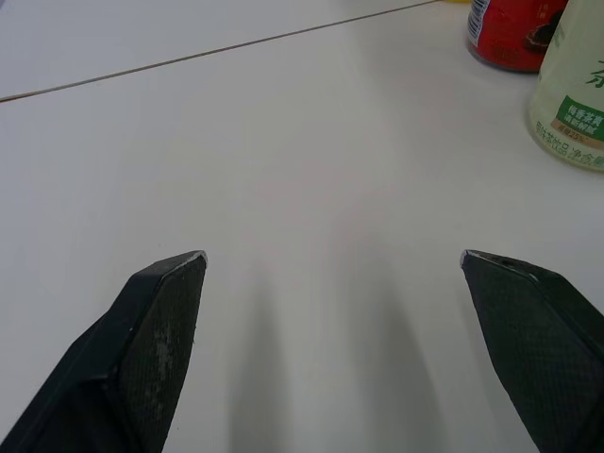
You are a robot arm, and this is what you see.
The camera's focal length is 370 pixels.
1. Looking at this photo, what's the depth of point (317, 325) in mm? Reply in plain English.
Approximately 129mm.
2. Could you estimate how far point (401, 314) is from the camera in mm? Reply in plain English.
The depth is 126mm.
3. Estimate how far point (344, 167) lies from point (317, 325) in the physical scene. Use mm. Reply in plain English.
Close to 73mm.
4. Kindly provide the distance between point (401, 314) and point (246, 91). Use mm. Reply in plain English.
Straight line: 153mm.
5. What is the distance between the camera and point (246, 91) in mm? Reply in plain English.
It's 213mm away.
